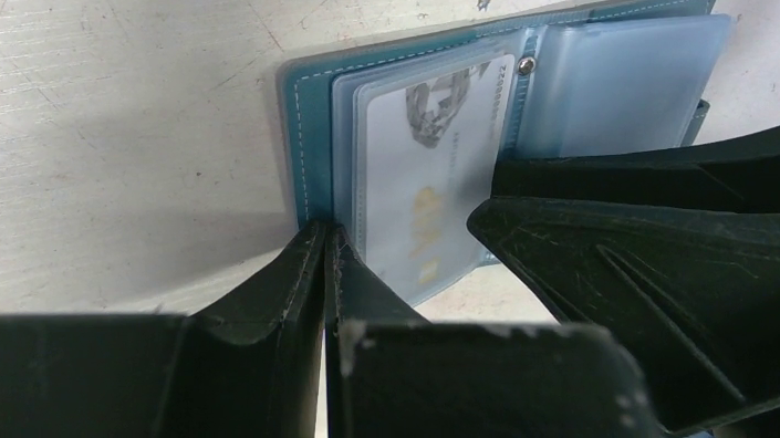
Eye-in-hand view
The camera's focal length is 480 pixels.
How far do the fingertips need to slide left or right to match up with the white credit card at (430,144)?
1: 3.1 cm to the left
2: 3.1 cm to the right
2
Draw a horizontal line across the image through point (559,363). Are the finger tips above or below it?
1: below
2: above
2
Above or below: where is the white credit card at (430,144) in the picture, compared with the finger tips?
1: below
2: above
2
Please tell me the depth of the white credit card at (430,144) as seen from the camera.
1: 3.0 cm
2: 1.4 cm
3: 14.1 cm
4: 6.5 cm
3
